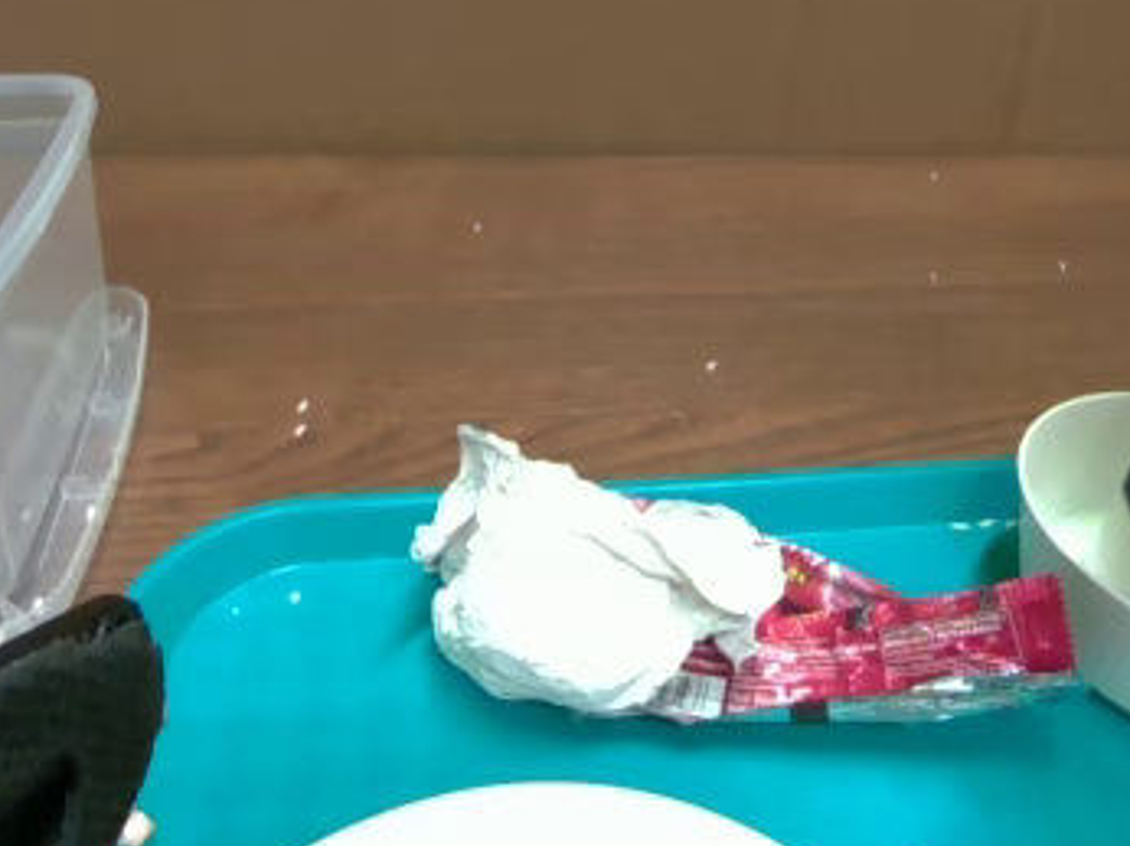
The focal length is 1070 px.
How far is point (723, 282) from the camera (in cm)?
49.9
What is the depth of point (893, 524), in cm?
35.7
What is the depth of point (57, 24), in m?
0.544
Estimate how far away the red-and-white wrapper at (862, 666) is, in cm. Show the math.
Physical size ≈ 3.9 cm
Edges: (862, 576), (862, 720)
Size in the image = 720 - 576 = 144 px
Distance from the camera = focal length * physical size / size in the image = 1070 * 3.9 / 144 = 29.0 cm
